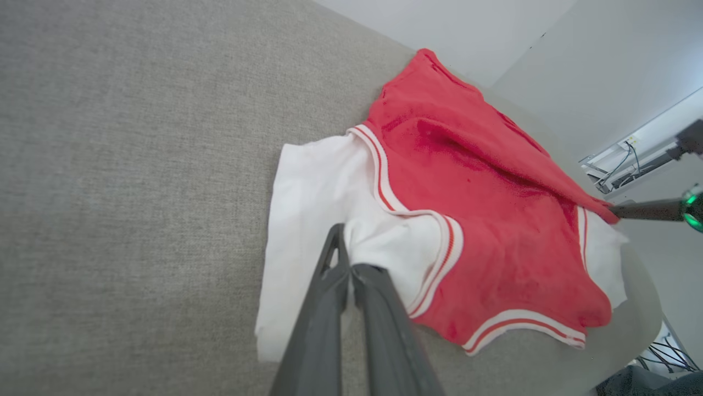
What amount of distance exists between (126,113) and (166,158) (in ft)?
0.116

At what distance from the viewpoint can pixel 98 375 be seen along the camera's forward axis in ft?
0.314

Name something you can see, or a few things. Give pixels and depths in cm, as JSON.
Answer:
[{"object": "white sleeve", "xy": [313, 220], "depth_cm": 14.6}]

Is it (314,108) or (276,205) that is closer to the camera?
(276,205)

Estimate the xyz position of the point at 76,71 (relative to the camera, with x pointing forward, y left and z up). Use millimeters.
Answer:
(143, 152, 65)

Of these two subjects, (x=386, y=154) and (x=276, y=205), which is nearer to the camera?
(x=276, y=205)

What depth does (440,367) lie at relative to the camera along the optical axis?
0.539 feet

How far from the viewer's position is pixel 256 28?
235 millimetres

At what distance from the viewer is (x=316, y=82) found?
8.92 inches

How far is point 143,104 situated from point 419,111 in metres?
0.209

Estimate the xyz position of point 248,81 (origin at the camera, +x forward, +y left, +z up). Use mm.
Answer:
(193, 73, 77)

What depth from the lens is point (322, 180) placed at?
16.1cm

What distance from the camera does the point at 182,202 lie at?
134 mm

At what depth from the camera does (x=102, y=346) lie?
0.099m

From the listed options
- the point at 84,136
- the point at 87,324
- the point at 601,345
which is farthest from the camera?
the point at 601,345

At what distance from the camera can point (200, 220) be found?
0.438 feet

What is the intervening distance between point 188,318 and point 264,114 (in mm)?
128

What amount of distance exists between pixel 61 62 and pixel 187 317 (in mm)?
157
